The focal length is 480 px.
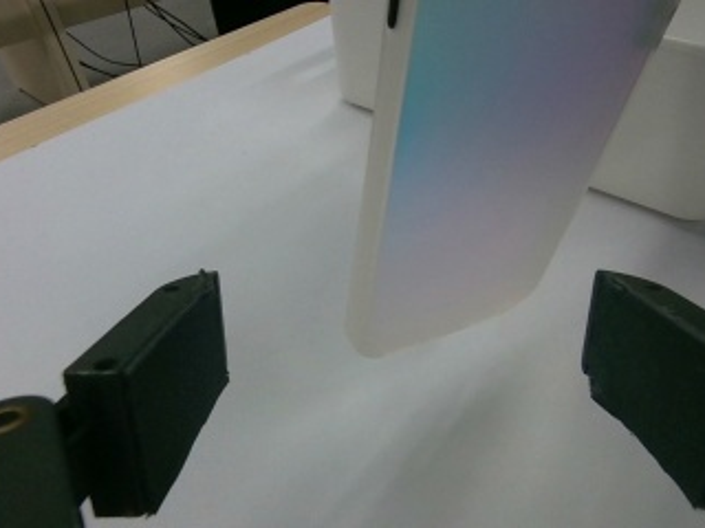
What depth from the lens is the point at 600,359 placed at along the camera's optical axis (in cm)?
9.5

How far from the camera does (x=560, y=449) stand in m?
0.182

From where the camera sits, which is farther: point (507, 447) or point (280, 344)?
point (280, 344)

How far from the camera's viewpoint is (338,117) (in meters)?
0.362

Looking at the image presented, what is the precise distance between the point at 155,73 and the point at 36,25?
4.409 ft

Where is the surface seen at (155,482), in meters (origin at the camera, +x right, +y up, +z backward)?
(-0.030, -0.033, -0.072)

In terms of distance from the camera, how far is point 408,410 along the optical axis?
0.195 metres

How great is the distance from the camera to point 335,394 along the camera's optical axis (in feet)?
0.660

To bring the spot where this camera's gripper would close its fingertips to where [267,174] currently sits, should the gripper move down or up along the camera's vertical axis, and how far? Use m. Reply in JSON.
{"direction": "up", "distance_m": 0.065}

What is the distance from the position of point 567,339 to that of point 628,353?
14.2 centimetres

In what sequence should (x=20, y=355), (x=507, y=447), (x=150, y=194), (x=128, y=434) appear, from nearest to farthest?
(x=128, y=434) < (x=507, y=447) < (x=20, y=355) < (x=150, y=194)

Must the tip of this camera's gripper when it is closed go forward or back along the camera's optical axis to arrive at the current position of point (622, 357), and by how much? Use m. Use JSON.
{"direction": "back", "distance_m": 0.025}

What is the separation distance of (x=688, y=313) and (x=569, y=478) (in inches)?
4.88

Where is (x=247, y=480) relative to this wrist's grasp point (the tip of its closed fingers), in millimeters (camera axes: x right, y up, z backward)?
(-52, -72, -64)

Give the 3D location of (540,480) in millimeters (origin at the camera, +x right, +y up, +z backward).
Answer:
(70, -81, -174)

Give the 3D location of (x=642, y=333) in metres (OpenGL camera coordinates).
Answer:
(0.051, -0.012, -0.082)

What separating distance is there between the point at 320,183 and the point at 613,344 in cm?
23.5

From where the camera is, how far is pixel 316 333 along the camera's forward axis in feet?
0.731

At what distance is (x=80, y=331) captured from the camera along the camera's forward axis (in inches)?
8.87

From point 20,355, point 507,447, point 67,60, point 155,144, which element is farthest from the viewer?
point 67,60

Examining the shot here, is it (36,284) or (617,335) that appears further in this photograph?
(36,284)

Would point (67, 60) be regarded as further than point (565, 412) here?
Yes

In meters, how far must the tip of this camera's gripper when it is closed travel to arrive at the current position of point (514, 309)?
0.136

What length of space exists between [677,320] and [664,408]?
1.5 cm

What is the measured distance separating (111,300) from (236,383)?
84 mm

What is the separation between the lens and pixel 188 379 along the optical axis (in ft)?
0.275

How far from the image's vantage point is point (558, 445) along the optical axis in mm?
183
